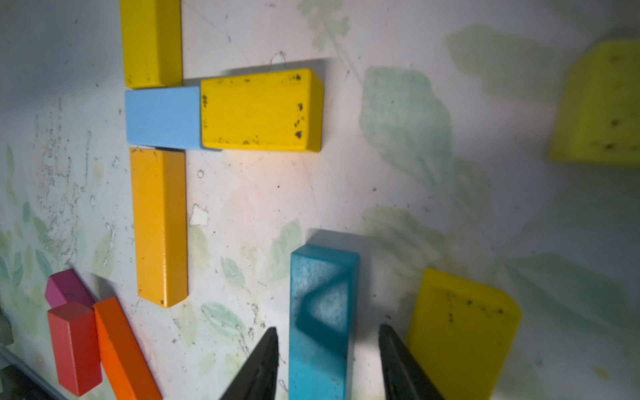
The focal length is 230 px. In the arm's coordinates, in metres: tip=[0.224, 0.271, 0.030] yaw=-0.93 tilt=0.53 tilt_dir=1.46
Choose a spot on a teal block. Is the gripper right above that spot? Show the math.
Teal block: pixel (325, 270)
Spot straight below the gripper: (325, 328)
Offset right in the image ~ 0.000 m
Offset up in the image ~ 0.025 m
Image right, in the arm's axes = (cos(yaw), sin(yaw)) = (cos(-0.93), sin(-0.93)) = (0.598, -0.802)
Image up, in the arm's axes = (-sin(yaw), cos(yaw)) = (0.802, 0.598)
Move = offset right * image right + offset up * image up = 0.000 * (0.598, -0.802) + 0.025 * (0.802, 0.598) = (0.020, 0.015) m
New position = tip + move = (0.224, 0.271) + (0.020, 0.015) = (0.244, 0.286) m
Distance to move = sqrt(0.020**2 + 0.015**2) = 0.025 m
Lined up (within 0.02 m)? 0.025 >= 0.02, so no
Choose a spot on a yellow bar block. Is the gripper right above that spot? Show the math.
Yellow bar block: pixel (152, 39)
Spot straight below the gripper: (325, 328)
Offset right in the image ~ -0.097 m
Offset up in the image ~ 0.127 m
Image right, in the arm's axes = (cos(yaw), sin(yaw)) = (cos(-0.93), sin(-0.93)) = (0.598, -0.802)
Image up, in the arm's axes = (-sin(yaw), cos(yaw)) = (0.802, 0.598)
Move = offset right * image right + offset up * image up = -0.097 * (0.598, -0.802) + 0.127 * (0.802, 0.598) = (0.044, 0.154) m
New position = tip + move = (0.224, 0.271) + (0.044, 0.154) = (0.268, 0.425) m
Distance to move = sqrt(0.044**2 + 0.154**2) = 0.160 m
Lined up (within 0.02 m)? 0.160 >= 0.02, so no
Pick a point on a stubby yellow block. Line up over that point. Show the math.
Stubby yellow block: pixel (261, 111)
Spot straight below the gripper: (325, 328)
Offset right in the image ~ -0.030 m
Offset up in the image ~ 0.087 m
Image right, in the arm's axes = (cos(yaw), sin(yaw)) = (cos(-0.93), sin(-0.93)) = (0.598, -0.802)
Image up, in the arm's axes = (-sin(yaw), cos(yaw)) = (0.802, 0.598)
Move = offset right * image right + offset up * image up = -0.030 * (0.598, -0.802) + 0.087 * (0.802, 0.598) = (0.052, 0.076) m
New position = tip + move = (0.224, 0.271) + (0.052, 0.076) = (0.276, 0.347) m
Distance to move = sqrt(0.052**2 + 0.076**2) = 0.092 m
Already lined up (within 0.02 m)? 0.092 >= 0.02, so no
